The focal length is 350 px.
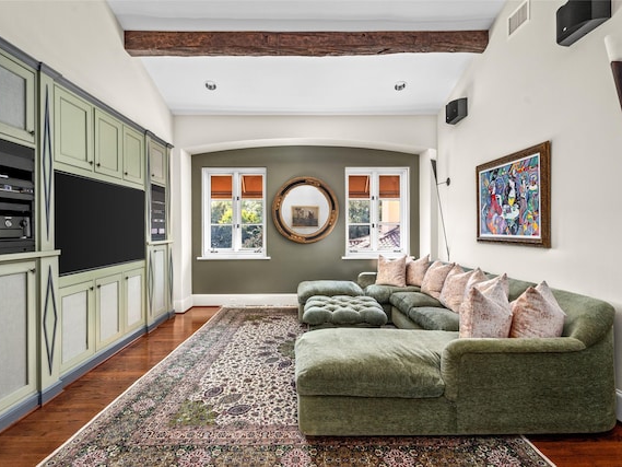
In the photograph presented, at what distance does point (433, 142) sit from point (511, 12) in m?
2.02

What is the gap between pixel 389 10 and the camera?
349 cm

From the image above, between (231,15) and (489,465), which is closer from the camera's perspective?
(489,465)

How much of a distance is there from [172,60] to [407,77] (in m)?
2.80

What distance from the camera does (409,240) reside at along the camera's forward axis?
552 centimetres

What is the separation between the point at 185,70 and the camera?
424cm

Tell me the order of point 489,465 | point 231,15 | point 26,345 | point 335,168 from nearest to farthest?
point 489,465, point 26,345, point 231,15, point 335,168

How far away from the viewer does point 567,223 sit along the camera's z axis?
258 cm

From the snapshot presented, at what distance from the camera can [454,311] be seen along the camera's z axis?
329 cm

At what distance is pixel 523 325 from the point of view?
7.03ft

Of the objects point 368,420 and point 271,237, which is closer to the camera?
point 368,420

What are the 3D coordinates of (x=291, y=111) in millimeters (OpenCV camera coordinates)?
(-273, -1725, 4977)

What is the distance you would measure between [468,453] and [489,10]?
3.80 m

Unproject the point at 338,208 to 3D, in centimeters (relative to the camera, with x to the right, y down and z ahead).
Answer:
(43, -39, 543)

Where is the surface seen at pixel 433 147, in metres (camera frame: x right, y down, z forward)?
(1.77, -1.25, 5.07)

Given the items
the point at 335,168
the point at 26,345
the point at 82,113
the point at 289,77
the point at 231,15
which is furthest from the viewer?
the point at 335,168

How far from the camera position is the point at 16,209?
7.51 feet

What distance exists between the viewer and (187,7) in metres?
3.47

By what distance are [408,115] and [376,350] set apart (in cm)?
395

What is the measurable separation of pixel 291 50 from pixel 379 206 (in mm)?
2698

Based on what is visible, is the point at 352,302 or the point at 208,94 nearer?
the point at 352,302

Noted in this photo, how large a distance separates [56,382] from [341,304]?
2.47 meters

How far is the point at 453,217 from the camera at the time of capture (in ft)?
15.0
